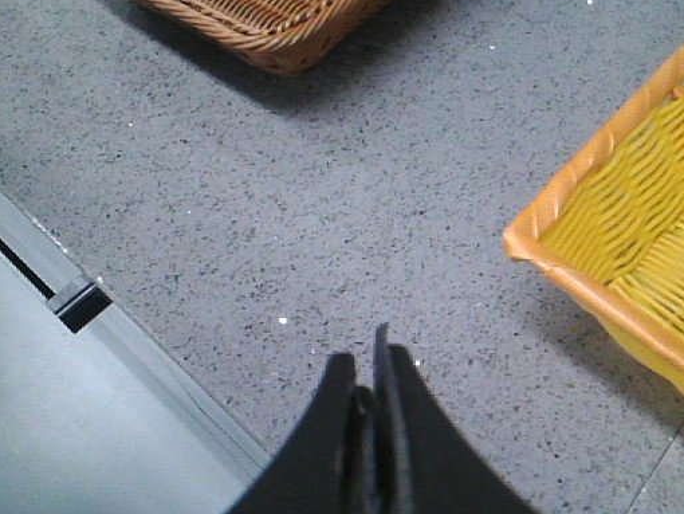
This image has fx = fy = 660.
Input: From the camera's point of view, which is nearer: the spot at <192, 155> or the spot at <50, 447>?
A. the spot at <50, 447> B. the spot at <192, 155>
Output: B
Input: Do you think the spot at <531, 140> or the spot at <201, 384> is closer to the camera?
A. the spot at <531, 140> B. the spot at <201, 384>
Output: B
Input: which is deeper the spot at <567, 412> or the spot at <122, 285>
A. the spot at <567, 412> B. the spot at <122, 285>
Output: B
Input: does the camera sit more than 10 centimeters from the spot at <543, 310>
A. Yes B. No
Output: A
